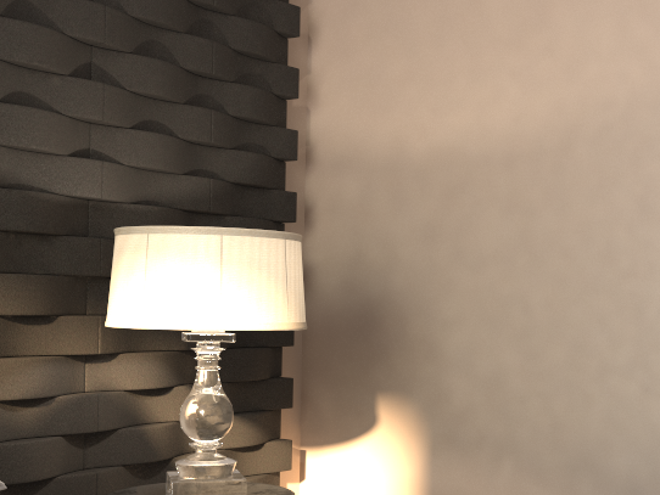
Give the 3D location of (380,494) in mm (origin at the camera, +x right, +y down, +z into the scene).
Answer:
(161, 801, 3454)

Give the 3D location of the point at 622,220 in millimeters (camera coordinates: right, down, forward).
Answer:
(837, -80, 3001)

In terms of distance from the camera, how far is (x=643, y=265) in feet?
9.70

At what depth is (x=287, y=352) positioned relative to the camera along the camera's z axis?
11.9 feet

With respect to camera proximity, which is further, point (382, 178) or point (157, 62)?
point (382, 178)

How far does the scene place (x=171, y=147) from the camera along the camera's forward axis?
3071mm

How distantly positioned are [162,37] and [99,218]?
56cm

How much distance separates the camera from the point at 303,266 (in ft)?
12.1

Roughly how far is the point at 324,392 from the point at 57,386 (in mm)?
1076

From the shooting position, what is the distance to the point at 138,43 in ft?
9.91

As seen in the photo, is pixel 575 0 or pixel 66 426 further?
pixel 575 0

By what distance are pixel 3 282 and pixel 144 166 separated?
0.53m

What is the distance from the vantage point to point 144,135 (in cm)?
300

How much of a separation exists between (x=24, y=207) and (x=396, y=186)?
123 centimetres

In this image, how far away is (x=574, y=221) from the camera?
3094 mm

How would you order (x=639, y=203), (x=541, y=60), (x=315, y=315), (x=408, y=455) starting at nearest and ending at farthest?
(x=639, y=203)
(x=541, y=60)
(x=408, y=455)
(x=315, y=315)

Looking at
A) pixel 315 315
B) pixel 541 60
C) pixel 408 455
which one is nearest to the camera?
pixel 541 60

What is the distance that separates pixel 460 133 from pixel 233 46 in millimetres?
730

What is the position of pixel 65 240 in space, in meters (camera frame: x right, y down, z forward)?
(-0.65, -0.02, 2.80)

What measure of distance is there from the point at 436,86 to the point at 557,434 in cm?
116

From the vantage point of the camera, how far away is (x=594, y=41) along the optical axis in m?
3.09

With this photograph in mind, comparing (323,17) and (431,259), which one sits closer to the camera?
(431,259)

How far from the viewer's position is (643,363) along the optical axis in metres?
2.94
